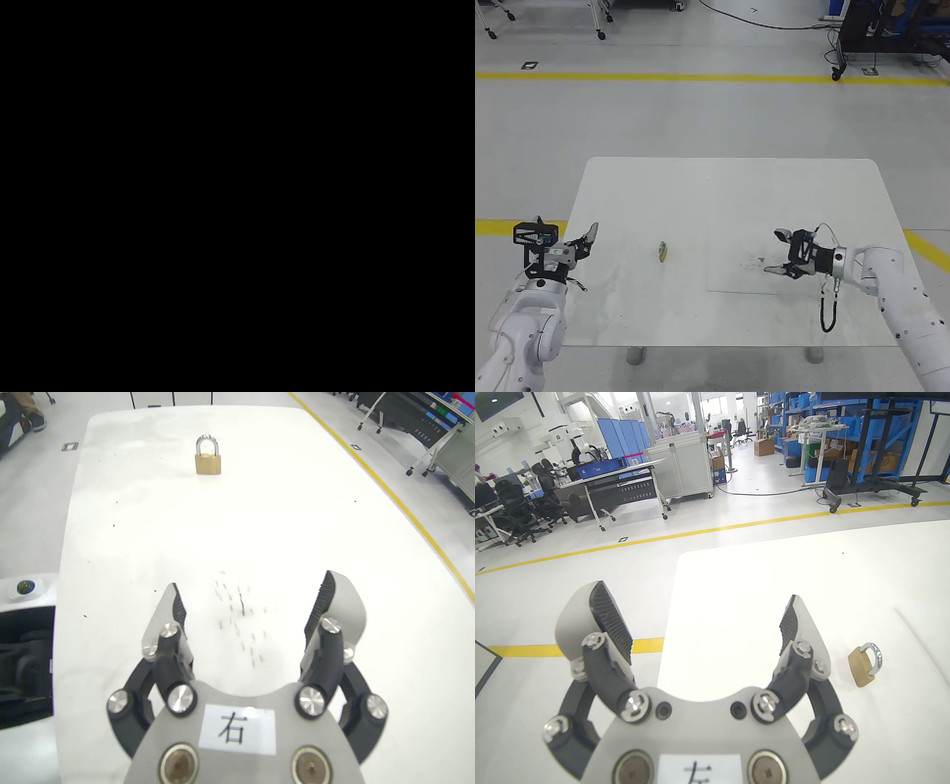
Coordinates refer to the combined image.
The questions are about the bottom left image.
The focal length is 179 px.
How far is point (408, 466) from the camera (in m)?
2.089
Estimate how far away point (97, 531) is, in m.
0.245
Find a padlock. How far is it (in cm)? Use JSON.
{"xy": [207, 463], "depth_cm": 31.0}
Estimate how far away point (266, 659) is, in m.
0.193
